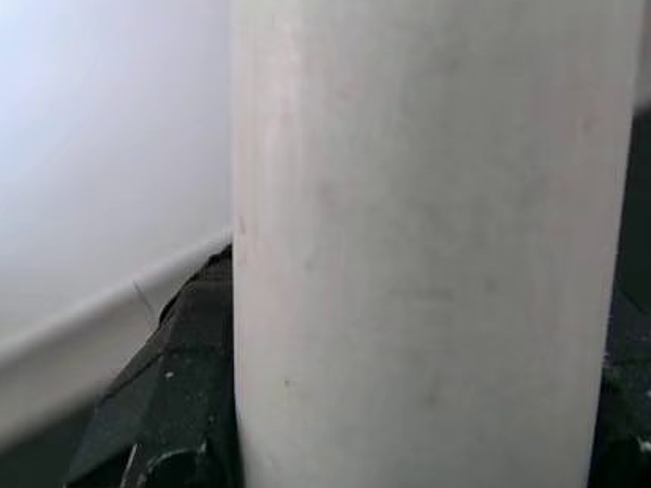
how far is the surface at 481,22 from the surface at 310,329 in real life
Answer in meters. It's about 0.029 m.
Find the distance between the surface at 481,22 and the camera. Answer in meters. I'd say 0.049 m.
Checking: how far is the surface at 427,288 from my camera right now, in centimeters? Somewhere near 5.3 cm.
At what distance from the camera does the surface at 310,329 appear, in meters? Its depth is about 0.056 m.
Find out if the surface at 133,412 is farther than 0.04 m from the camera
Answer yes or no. Yes.
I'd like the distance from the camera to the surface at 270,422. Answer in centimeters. 6.0 cm.
